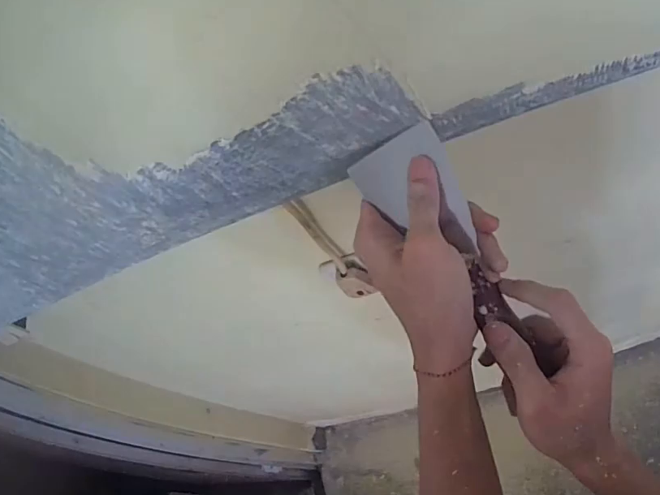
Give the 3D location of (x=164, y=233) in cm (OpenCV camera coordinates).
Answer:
(-14.1, -0.8, 40.5)

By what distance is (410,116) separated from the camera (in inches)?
11.65

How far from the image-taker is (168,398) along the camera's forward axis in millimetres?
1113

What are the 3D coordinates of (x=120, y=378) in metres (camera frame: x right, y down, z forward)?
(-0.468, 0.284, 0.997)

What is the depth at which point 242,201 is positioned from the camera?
37.0 cm

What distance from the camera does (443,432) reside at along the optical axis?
29.5 centimetres

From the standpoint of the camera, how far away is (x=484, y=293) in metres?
0.303

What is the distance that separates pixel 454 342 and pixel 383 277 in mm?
57

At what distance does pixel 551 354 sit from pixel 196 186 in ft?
0.888

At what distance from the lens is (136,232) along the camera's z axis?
15.84 inches

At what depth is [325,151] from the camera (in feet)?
1.056

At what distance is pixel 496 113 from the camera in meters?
0.293

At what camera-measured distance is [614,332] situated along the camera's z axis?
105.0 centimetres

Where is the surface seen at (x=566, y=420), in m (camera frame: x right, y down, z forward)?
(0.134, 0.108, 0.264)
